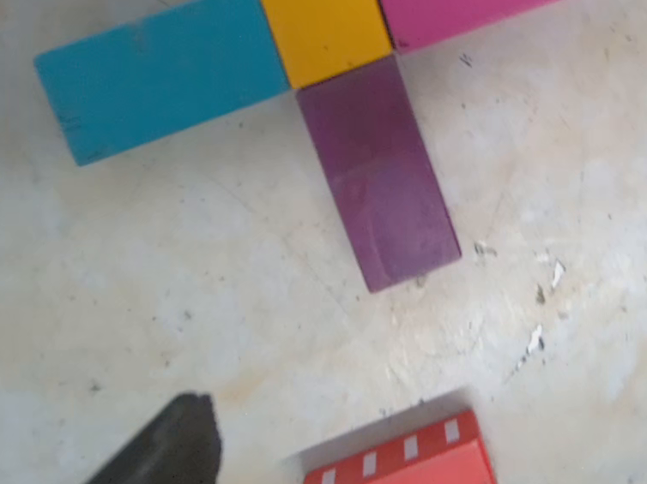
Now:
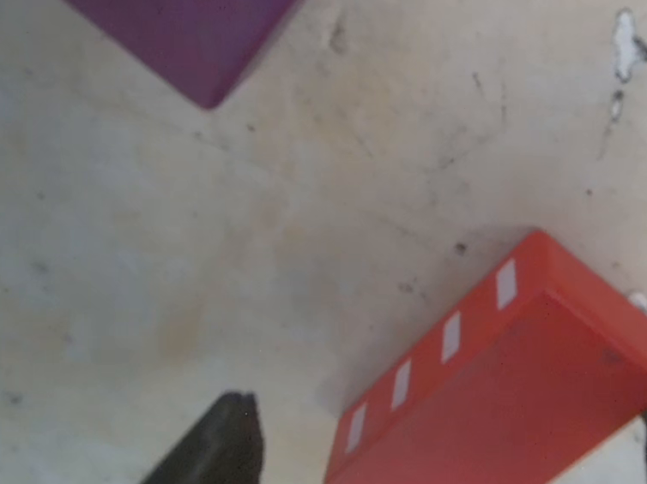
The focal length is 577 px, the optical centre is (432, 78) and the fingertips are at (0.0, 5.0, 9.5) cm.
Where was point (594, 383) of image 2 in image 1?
out of view
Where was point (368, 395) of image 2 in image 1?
[337, 465]
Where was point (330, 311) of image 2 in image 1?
[335, 408]
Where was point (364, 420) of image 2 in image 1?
[335, 478]
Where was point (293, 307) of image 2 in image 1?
[317, 398]
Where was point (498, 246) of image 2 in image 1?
[443, 408]
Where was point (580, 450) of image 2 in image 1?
out of view
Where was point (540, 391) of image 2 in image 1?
out of view
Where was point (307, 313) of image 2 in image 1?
[323, 404]
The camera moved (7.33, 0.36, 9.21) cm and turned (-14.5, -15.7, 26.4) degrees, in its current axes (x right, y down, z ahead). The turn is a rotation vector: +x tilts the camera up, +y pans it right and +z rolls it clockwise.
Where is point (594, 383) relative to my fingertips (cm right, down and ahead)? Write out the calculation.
Match in image 1: out of view, so can't triangulate
Estimated depth ~ 8.5 cm
Right of the camera ~ 2.4 cm
Down from the camera ~ 4.2 cm
Offset = (right, down, depth) - fingertips = (2.4, 4.2, 8.5) - (0.0, 5.0, 9.5) = (2.4, -0.8, -1.0) cm
Between the fingers? maybe
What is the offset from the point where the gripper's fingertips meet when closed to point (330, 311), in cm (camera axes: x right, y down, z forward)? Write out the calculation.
Match in image 1: (335, 408)
Lens distortion: small
With the camera's turn undone = (335, 408) rotated by (14.5, 15.7, -26.4) degrees = (604, 217)
Shift in x = 604 - 330 = 274 px
Pixels from centre = 604 - 432 = 172 px
Depth = (focal length * move right - pixels from centre * move ahead) / shift = (577 * 7.33 - 172 * 9.21) / 274 = (4229.41 - 1584.12) / 274 = 2645.29 / 274 = 9.7 cm
Right of the camera ~ -1.7 cm
Down from the camera ~ 3.7 cm
Offset = (right, down, depth) - fingertips = (-1.7, 3.7, 9.7) - (0.0, 5.0, 9.5) = (-1.7, -1.3, 0.2) cm
Between the fingers? maybe
